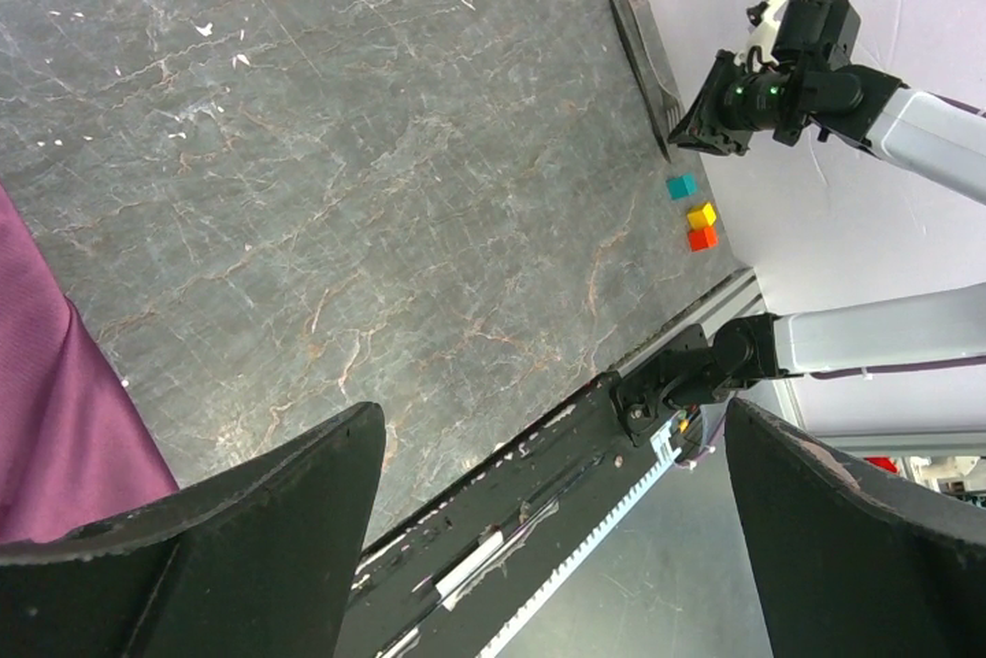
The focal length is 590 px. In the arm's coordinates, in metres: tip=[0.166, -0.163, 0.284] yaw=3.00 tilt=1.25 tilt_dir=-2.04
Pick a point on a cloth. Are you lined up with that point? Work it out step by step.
Cloth: pixel (67, 466)
Going straight down, the gripper lands at: (220, 444)
Gap right in the picture ~ -0.071 m
Gap up in the picture ~ -0.012 m
Picture right, in the arm's axes = (cos(yaw), sin(yaw)) = (cos(3.00), sin(3.00)) = (-0.990, 0.141)
Picture up, in the arm's axes = (-sin(yaw), cos(yaw)) = (-0.141, -0.990)
Move = gap right * picture right + gap up * picture up = -0.071 * (-0.990, 0.141) + (-0.012) * (-0.141, -0.990) = (0.072, 0.002) m
Goal = tip + move = (0.166, -0.163) + (0.072, 0.002) = (0.238, -0.161) m
Length of the move = sqrt(0.072**2 + 0.002**2) = 0.072 m
Lined up (within 0.02 m)? 0.072 >= 0.02, so no
